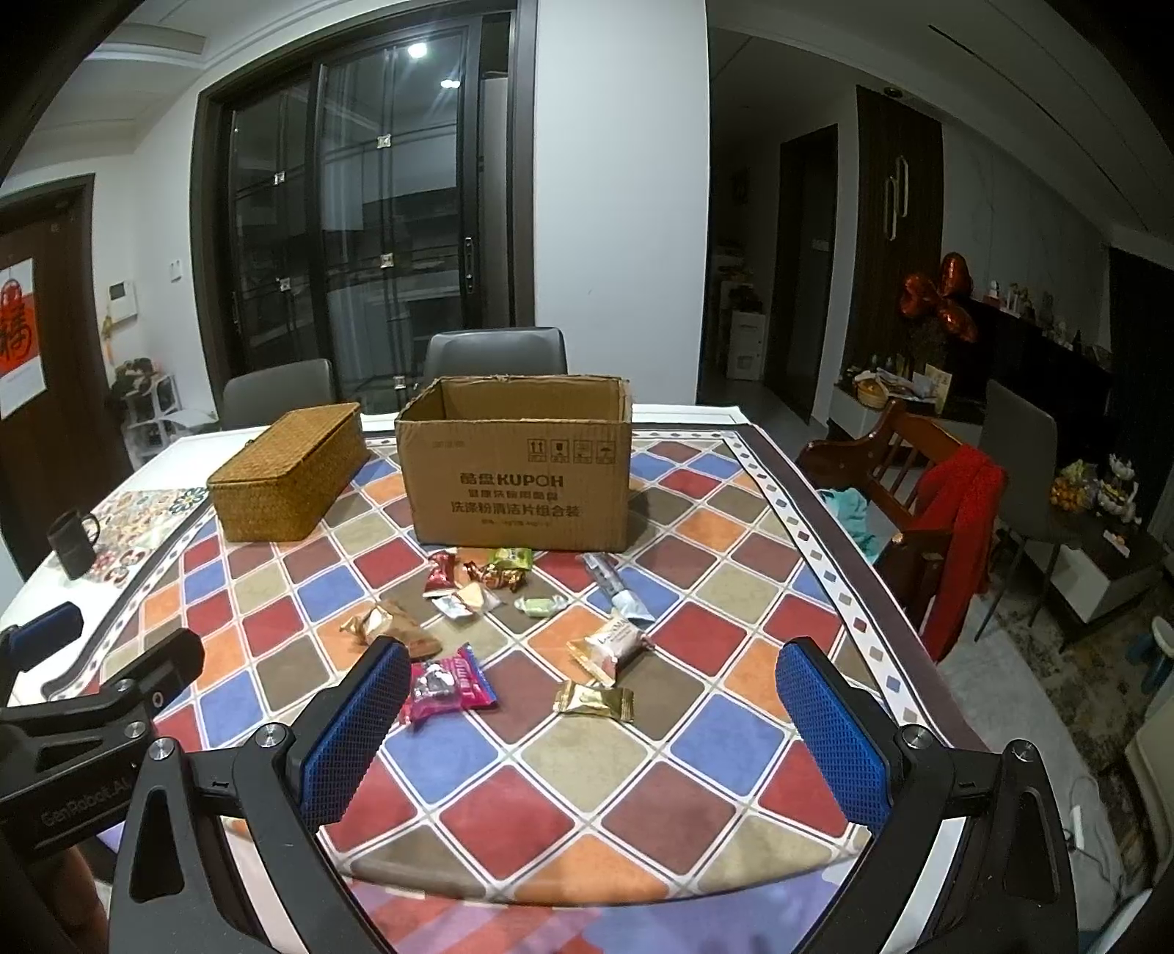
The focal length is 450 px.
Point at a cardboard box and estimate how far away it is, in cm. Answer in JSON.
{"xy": [507, 461], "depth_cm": 42.7}
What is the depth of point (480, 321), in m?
1.589
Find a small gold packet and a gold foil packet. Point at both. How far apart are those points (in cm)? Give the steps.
Small gold packet: pixel (588, 700), depth ~ 32.0 cm
Gold foil packet: pixel (617, 641), depth ~ 34.8 cm
Offset in the image plane ~ 4.5 cm
Depth offset = 34.8 - 32.0 = 2.8 cm
Total distance = sqrt(offset in the image plane**2 + depth offset**2) = sqrt(4.5**2 + 2.8**2) = 5.3 cm
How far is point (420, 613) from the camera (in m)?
0.405
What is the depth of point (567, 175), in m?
1.220
